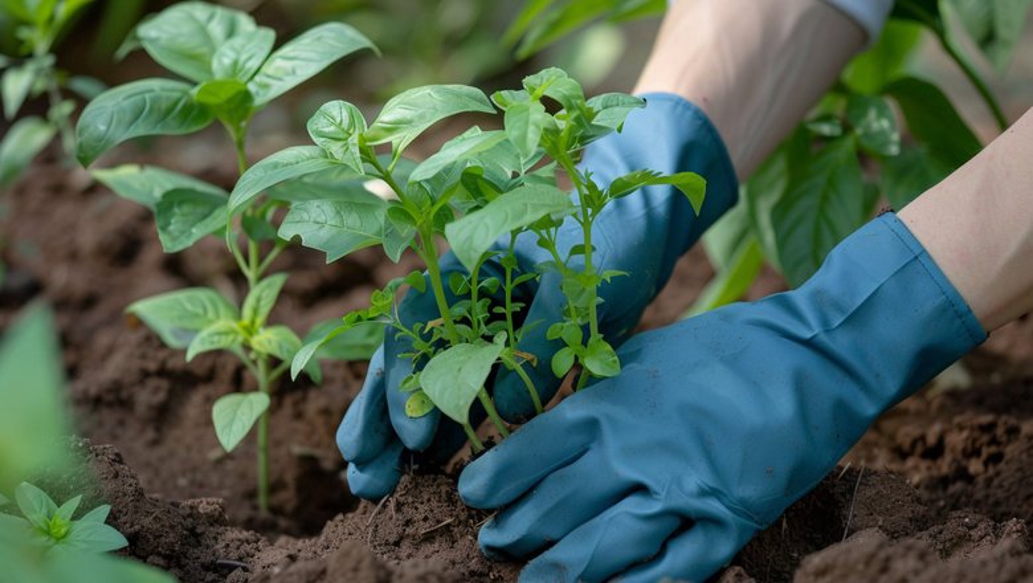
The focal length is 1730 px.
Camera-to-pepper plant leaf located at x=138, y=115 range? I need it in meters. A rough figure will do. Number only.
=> 0.79
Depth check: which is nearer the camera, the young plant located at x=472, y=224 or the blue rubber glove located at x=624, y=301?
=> young plant
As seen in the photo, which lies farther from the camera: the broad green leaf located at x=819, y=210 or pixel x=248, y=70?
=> broad green leaf located at x=819, y=210
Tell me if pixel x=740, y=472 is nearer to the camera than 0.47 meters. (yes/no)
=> No
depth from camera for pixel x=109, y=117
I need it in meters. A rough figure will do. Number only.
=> 0.78
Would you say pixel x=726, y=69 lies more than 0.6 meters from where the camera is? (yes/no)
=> Yes
